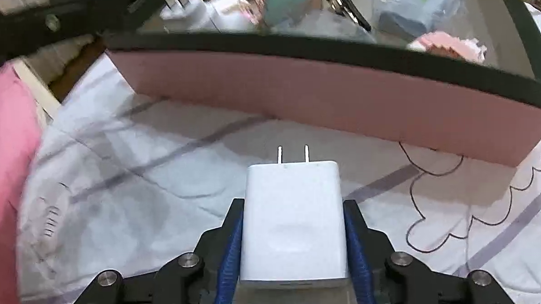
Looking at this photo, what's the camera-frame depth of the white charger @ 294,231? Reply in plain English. 4 in, roughly.
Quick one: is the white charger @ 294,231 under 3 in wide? yes
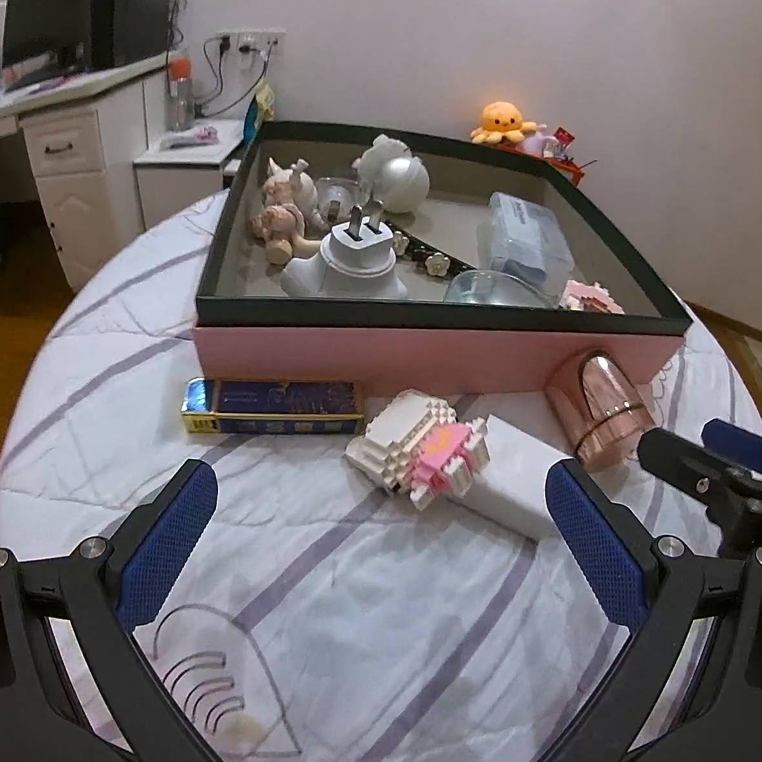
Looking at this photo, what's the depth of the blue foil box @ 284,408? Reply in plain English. 6 in, roughly.
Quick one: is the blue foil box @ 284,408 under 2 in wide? yes
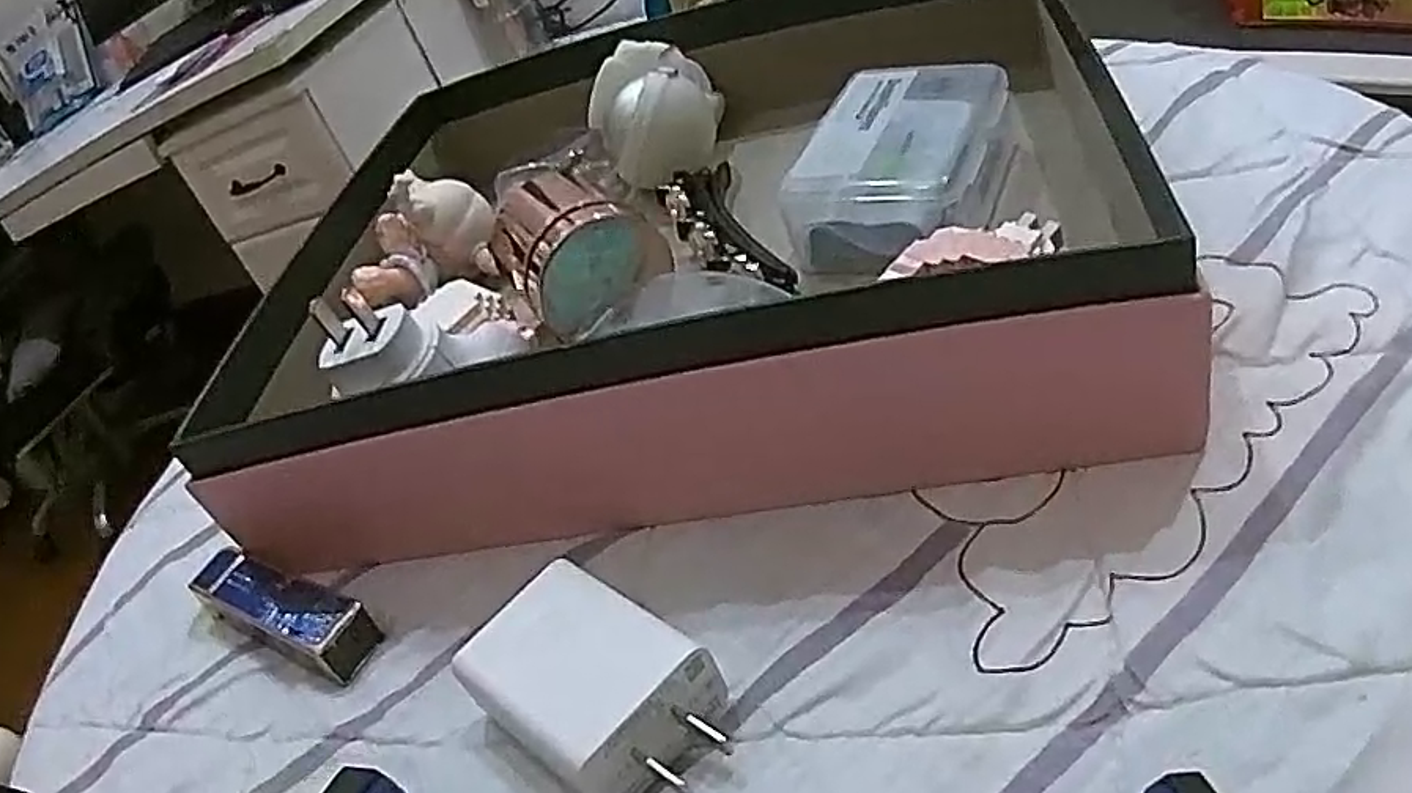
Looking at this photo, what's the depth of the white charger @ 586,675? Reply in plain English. 8 in, roughly.
